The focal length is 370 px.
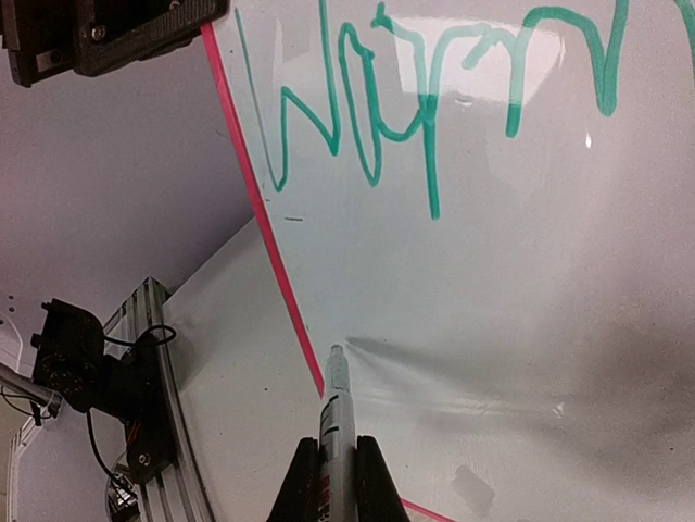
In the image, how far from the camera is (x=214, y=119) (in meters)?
0.441

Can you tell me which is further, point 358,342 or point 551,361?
point 358,342

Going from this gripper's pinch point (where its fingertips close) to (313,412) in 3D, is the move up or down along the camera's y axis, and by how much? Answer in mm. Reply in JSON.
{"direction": "down", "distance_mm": 72}

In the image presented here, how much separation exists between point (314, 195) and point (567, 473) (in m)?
0.134

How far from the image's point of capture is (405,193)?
98 mm

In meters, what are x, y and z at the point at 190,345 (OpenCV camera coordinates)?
(-0.181, 0.101, 0.419)

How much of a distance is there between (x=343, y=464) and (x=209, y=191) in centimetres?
46.9

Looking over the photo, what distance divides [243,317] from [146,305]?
198 millimetres

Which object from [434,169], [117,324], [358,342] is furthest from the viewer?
[117,324]

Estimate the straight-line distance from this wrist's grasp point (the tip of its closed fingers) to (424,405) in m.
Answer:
0.052

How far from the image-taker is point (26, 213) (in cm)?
37.3

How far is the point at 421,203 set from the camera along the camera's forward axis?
96 mm

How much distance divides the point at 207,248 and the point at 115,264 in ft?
0.466

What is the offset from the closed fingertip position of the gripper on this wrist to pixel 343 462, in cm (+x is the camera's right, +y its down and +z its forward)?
(-0.1, -0.4, -1.5)

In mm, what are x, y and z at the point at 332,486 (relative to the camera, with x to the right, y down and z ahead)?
(-2, 49, 71)

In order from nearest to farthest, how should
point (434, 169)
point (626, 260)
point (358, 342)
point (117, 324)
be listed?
1. point (626, 260)
2. point (434, 169)
3. point (358, 342)
4. point (117, 324)

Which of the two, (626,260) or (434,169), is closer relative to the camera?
(626,260)

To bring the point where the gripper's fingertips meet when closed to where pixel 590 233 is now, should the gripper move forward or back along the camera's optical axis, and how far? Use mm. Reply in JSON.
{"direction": "back", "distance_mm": 24}

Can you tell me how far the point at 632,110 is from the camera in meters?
0.053

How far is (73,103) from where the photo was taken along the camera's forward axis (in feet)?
1.137

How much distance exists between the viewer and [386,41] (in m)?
0.079

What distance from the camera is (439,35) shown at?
7.1cm

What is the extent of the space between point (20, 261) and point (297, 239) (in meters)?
0.507

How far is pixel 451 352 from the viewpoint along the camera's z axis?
114 mm

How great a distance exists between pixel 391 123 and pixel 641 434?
115 mm

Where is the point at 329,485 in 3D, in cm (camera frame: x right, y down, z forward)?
(-0.2, 4.9, 7.2)
